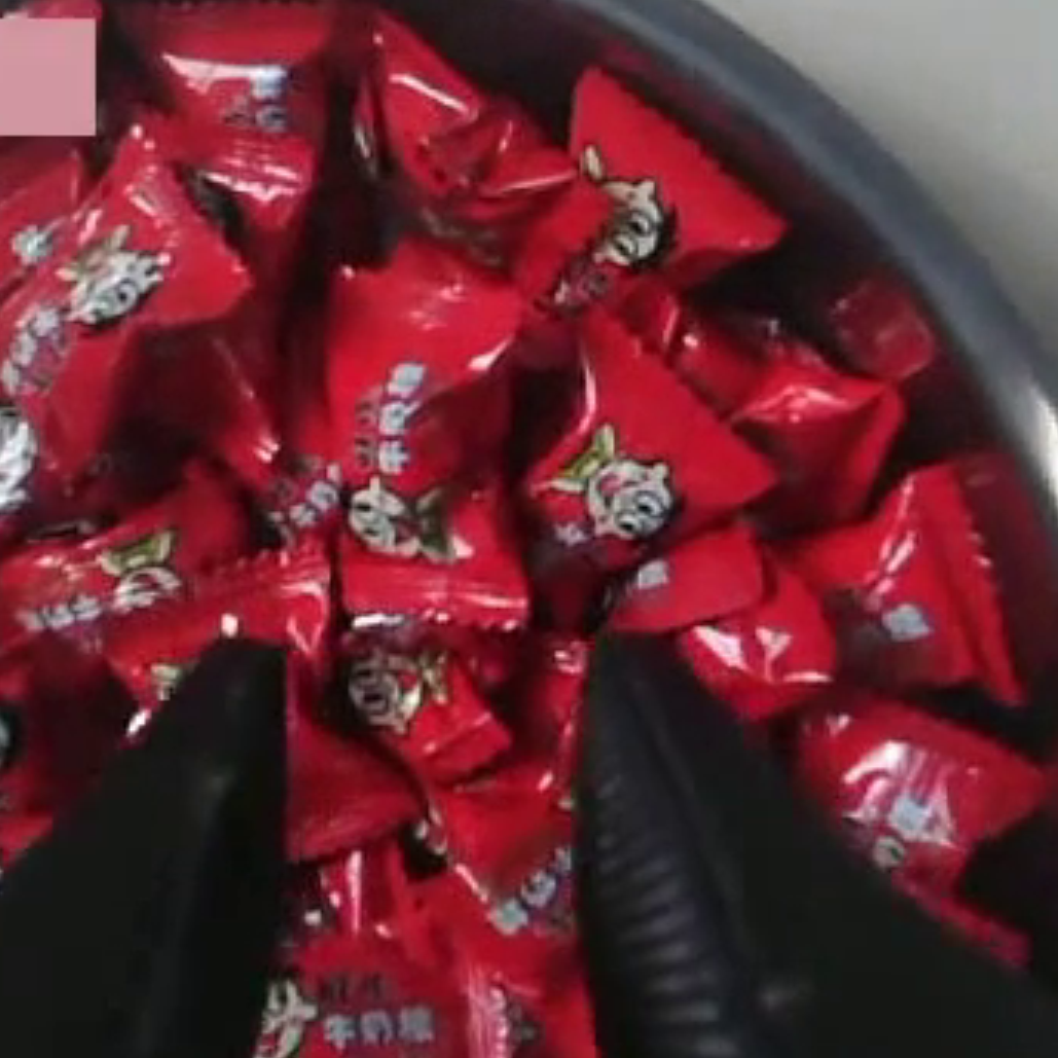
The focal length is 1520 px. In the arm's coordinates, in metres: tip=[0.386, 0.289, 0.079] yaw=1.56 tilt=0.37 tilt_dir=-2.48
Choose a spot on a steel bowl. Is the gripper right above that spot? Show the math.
Steel bowl: pixel (519, 1)
Where the gripper would land: (569, 552)
Error right in the image: about -0.006 m
Error up in the image: about 0.068 m
Image right, in the arm's axes = (cos(yaw), sin(yaw)) = (cos(1.56), sin(1.56)) = (0.011, 1.000)
Image up, in the arm's axes = (-sin(yaw), cos(yaw)) = (-1.000, 0.011)
Move = error right * image right + error up * image up = -0.006 * (0.011, 1.000) + 0.068 * (-1.000, 0.011) = (-0.068, -0.005) m
New position = tip + move = (0.386, 0.289) + (-0.068, -0.005) = (0.318, 0.284) m
Length of the move = sqrt((-0.068)^2 + (-0.005)^2) = 0.068 m
Lined up (within 0.02 m)? 0.068 >= 0.02, so no
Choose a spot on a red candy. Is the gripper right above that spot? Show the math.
Red candy: pixel (917, 788)
Where the gripper would land: (569, 552)
Error right in the image: about 0.043 m
Error up in the image: about -0.027 m
Image right, in the arm's axes = (cos(yaw), sin(yaw)) = (cos(1.56), sin(1.56)) = (0.011, 1.000)
Image up, in the arm's axes = (-sin(yaw), cos(yaw)) = (-1.000, 0.011)
Move = error right * image right + error up * image up = 0.043 * (0.011, 1.000) + (-0.027) * (-1.000, 0.011) = (0.027, 0.043) m
New position = tip + move = (0.386, 0.289) + (0.027, 0.043) = (0.413, 0.332) m
Length of the move = sqrt(0.027^2 + 0.043^2) = 0.051 m
Lined up (within 0.02 m)? 0.051 >= 0.02, so no
